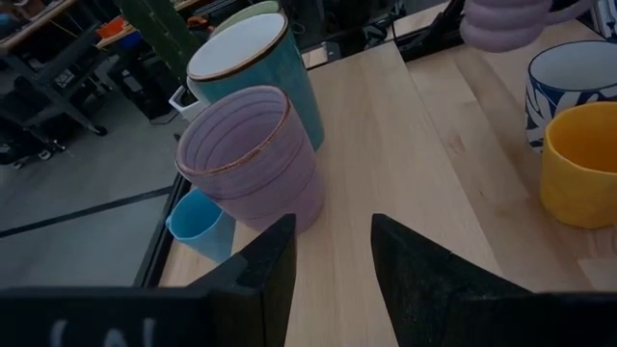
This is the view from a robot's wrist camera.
More than 10 cm wide: is that true of the ribbed lavender mug near (254, 130)?
Options: No | Yes
No
What's the span of the ribbed lavender mug near (254, 130) along its longest direction?
Options: 11.2 cm | 6.8 cm
11.2 cm
Judging from the image, how far is the blue mug near (249, 57) from the flower-patterned white mug near (573, 71)?
Options: 11.7 cm | 33.1 cm | 19.7 cm
33.1 cm
At what distance from the camera does the blue mug near (249, 57) appear?
Options: 4.7 cm | 22.6 cm | 49.6 cm | 10.3 cm
22.6 cm
How far away from the viewer does the ribbed lavender mug near (254, 130) sit?
Options: 38.3 cm | 24.0 cm
24.0 cm
